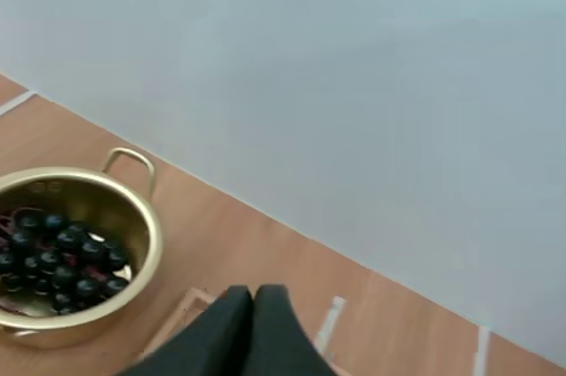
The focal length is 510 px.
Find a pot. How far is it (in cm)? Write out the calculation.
Location: (89, 196)
Edges: (21, 171), (63, 345)
Size in pixels = √((63 - 21)² + (345 - 171)²) = 179 px
True size ≈ 15.6 cm
Distance = focal length × true size / size in pixels = 510 × 15.6 / 179 = 44.4 cm
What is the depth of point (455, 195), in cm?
49.3
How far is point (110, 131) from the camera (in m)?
0.622
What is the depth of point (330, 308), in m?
0.531
